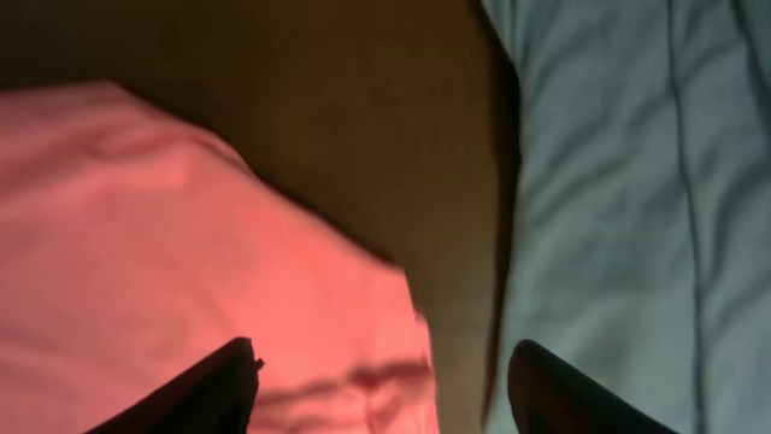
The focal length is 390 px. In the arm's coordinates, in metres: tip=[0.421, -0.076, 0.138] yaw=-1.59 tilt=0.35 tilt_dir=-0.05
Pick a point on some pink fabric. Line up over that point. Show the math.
Pink fabric: at (164, 261)
Spot straight below the gripper: (380, 254)
Offset right in the image ≈ -0.135 m
Offset up in the image ≈ -0.006 m
Image right, in the arm's axes = (cos(yaw), sin(yaw)) = (cos(-1.59), sin(-1.59)) = (-0.019, -1.000)
Image up, in the arm's axes = (-sin(yaw), cos(yaw)) = (1.000, -0.019)
Move = offset right × image right + offset up × image up = -0.135 × (-0.019, -1.000) + (-0.006) × (1.000, -0.019) = (-0.003, 0.135) m
Target = tip + move = (0.421, -0.076) + (-0.003, 0.135) = (0.418, 0.059) m
Length of the move = √((-0.003)² + 0.135²) = 0.135 m
Lined up before moving (within 0.02 m)? 0.135 ≥ 0.02, so no
